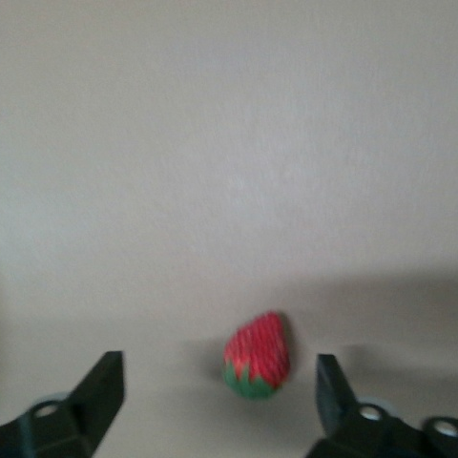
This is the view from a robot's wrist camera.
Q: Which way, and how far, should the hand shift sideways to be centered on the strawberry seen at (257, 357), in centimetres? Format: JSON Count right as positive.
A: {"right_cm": 1.5}
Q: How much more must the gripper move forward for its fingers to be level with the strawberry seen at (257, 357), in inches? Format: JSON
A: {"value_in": 0.4}
